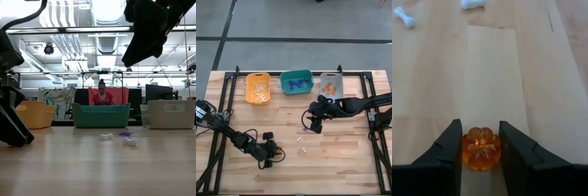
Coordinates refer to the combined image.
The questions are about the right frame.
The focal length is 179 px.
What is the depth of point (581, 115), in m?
0.12
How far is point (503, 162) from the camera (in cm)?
9.1
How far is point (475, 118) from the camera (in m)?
0.12
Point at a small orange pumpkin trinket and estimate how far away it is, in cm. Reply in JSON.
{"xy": [480, 151], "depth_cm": 9.4}
